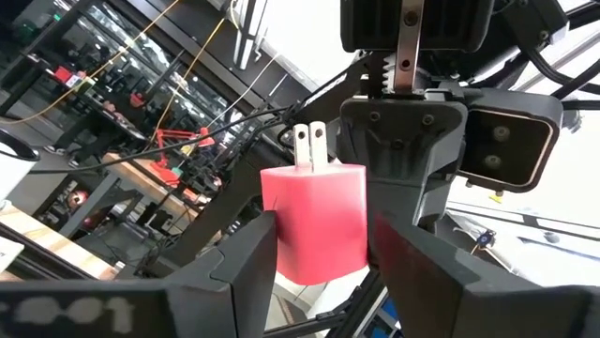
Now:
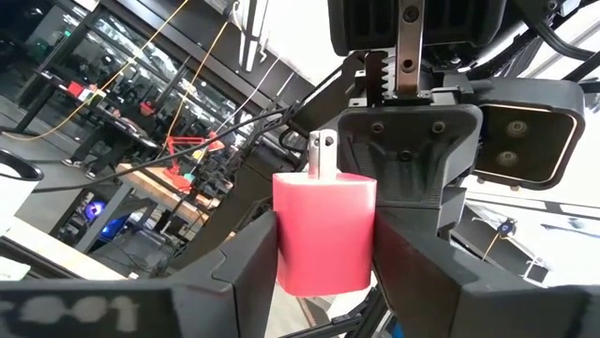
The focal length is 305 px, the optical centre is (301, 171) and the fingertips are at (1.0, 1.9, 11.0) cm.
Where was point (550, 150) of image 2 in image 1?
[529, 156]
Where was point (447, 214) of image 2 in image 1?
[431, 204]
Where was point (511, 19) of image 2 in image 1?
[506, 44]
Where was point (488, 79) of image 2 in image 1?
[479, 88]
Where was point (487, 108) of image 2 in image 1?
[476, 113]
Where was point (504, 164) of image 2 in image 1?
[489, 167]
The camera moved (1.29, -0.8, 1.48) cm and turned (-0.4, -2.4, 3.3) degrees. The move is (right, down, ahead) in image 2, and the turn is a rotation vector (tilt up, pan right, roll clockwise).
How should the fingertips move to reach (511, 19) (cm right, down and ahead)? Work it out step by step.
Same point in image 1: (506, 44)
Lens distortion: small
Corrected for the turn = (506, 44) rotated by (0.4, 2.4, -3.3) degrees = (518, 25)
Disparity in x = 518 − 511 = 7 px, too small to triangulate
Depth ≈ 17.9 cm
Right of the camera ≈ 12.5 cm
Down from the camera ≈ -9.1 cm
Offset = (right, down, depth) − fingertips = (12.5, -9.1, 17.9) − (1.0, 1.9, 11.0) = (11.5, -11.0, 6.9) cm
Between the fingers? no
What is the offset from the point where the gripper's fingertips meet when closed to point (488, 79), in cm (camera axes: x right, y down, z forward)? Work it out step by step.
Same point in image 1: (479, 88)
Lens distortion: small
Corrected for the turn = (479, 88) rotated by (0.4, 2.4, -3.3) degrees = (492, 73)
Disparity in y = 73 − 79 = -6 px, too small to triangulate
Depth ≈ 16.3 cm
Right of the camera = (x − centre x) × depth ÷ focal length = (488 − 301) × 16.3 ÷ 305 = 10.0 cm
Down from the camera = (y − centre y) × depth ÷ focal length = (79 − 171) × 16.3 ÷ 305 = -4.9 cm
Offset = (right, down, depth) − fingertips = (10.0, -4.9, 16.3) − (1.0, 1.9, 11.0) = (9.0, -6.8, 5.3) cm
Between the fingers? no
